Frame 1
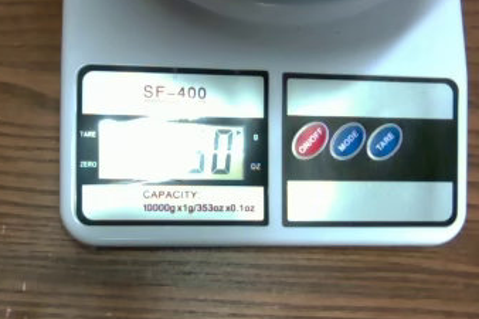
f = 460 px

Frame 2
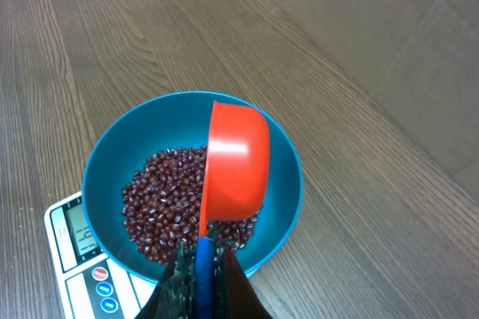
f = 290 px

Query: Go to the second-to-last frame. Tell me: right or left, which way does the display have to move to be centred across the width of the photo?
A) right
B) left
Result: A
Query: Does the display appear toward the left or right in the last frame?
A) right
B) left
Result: B
